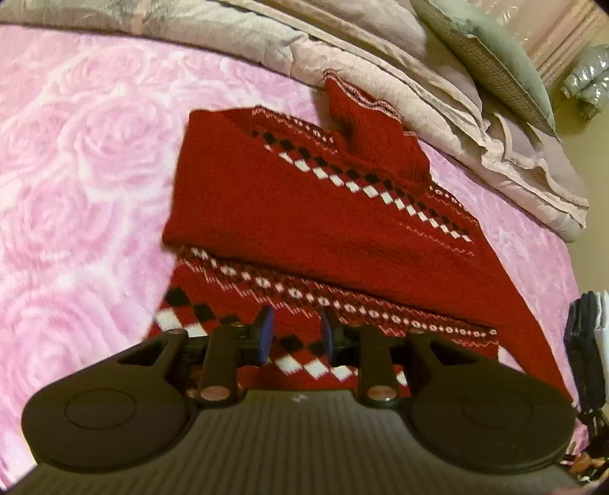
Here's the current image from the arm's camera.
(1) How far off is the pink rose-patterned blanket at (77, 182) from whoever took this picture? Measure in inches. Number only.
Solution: 7.9
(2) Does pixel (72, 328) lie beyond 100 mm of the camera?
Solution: yes
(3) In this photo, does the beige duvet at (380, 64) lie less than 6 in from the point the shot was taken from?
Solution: no
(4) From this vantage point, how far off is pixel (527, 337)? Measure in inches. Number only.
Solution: 13.9
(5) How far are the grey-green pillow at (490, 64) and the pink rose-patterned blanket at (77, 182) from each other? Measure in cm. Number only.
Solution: 65.4
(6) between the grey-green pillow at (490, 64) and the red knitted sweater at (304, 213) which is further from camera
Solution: grey-green pillow
